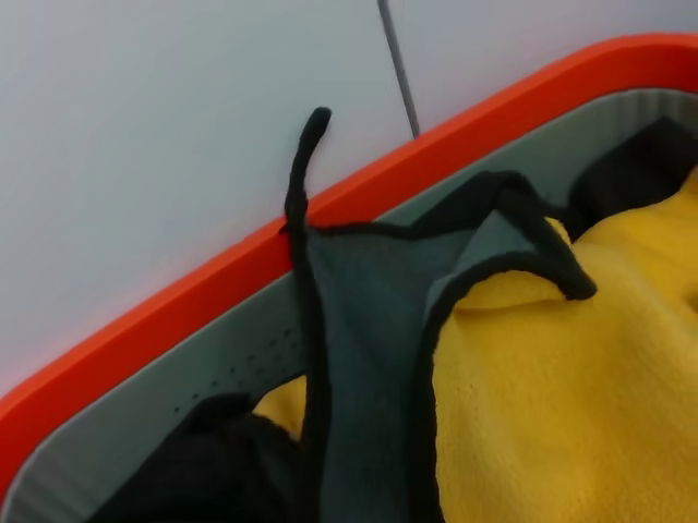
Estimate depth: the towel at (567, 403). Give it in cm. I'd say 21.8 cm.
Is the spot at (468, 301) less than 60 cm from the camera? Yes.
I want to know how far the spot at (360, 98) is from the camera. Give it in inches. That's 11.8 in.
